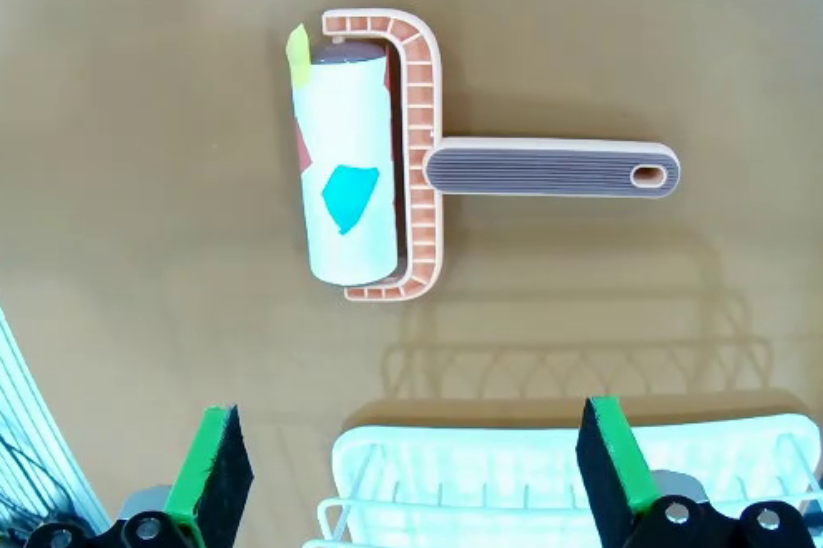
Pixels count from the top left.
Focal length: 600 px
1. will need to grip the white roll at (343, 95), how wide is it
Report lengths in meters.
0.039 meters
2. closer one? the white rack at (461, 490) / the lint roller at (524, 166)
the lint roller
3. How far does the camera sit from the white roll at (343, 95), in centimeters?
23.7 centimeters
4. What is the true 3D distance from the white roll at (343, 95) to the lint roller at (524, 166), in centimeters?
8.1 centimeters
